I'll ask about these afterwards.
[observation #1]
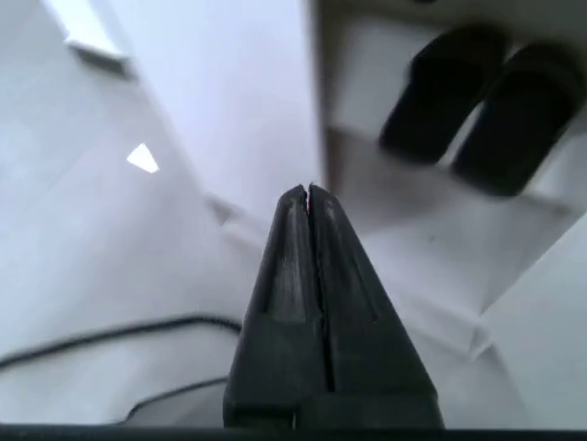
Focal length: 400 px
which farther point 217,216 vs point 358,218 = point 217,216
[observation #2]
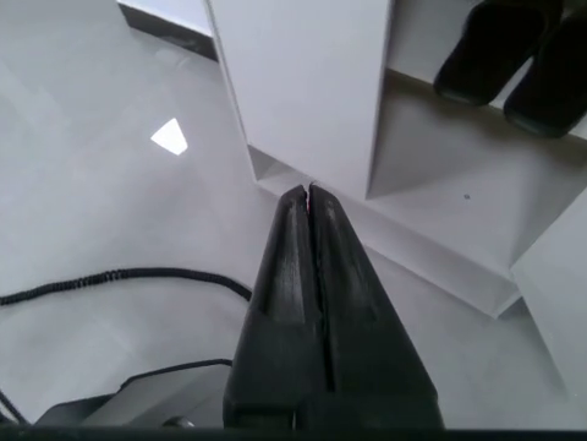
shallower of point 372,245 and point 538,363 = point 538,363
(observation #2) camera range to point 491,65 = 17 inches
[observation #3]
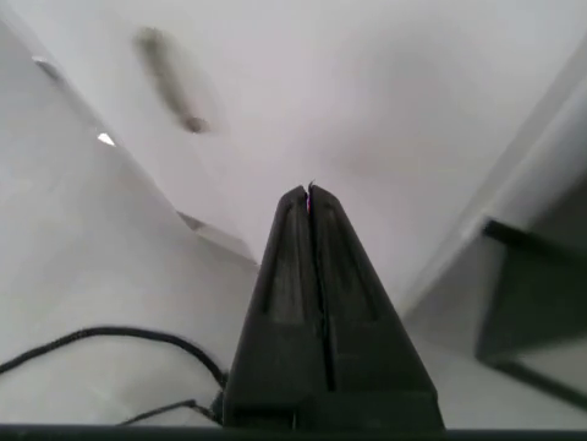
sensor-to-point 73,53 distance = 20 inches
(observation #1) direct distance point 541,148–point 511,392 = 16 inches
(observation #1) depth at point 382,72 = 18 inches
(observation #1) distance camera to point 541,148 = 15 inches
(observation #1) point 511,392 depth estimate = 24 inches
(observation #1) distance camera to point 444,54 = 16 inches
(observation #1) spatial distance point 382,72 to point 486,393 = 19 inches
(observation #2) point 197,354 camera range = 27 inches
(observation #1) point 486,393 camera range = 24 inches
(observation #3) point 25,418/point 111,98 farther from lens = point 25,418
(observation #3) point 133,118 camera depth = 23 inches
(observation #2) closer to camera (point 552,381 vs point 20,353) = point 552,381
